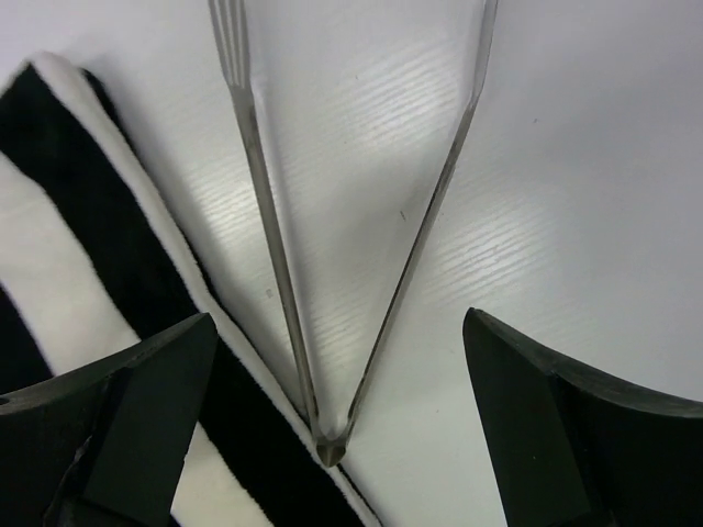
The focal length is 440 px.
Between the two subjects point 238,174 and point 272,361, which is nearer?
point 238,174

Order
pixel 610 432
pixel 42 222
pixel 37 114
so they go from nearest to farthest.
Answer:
pixel 610 432, pixel 37 114, pixel 42 222

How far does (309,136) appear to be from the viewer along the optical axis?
23.1 centimetres

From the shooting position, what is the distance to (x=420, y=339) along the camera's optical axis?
0.26 m

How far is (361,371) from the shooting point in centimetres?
26.3

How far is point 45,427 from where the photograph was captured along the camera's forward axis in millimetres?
69

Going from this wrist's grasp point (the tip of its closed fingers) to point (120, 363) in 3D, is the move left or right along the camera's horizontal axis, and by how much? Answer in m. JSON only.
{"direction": "left", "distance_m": 0.048}

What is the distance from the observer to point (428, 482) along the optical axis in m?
0.28

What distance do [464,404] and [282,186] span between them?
16.9 centimetres

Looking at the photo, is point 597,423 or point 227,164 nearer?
point 597,423

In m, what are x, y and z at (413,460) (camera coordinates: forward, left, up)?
(0.276, -0.038, -0.124)

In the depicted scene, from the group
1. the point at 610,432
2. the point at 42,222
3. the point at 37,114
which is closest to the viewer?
the point at 610,432

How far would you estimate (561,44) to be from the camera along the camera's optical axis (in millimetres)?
215

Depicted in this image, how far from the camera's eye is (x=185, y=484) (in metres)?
0.28

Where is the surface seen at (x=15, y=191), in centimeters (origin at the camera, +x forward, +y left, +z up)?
(23.5, 18.5, 4.1)

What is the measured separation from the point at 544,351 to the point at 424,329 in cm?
15.2

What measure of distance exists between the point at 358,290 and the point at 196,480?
0.17 metres

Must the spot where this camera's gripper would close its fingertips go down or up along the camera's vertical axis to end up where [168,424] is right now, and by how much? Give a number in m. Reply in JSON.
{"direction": "down", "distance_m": 0.022}

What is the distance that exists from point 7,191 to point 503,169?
27.0 cm

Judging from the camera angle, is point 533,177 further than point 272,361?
No

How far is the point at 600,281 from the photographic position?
0.798 ft

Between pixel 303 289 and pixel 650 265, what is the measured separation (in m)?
0.20

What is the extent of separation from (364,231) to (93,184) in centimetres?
14.5

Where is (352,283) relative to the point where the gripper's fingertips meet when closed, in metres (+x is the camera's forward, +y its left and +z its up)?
(0.100, -0.004, 0.009)

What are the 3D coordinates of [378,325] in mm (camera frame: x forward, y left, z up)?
(255, -14, -34)

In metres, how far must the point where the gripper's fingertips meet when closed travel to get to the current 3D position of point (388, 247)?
0.10

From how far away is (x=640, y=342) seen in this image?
25.1 centimetres
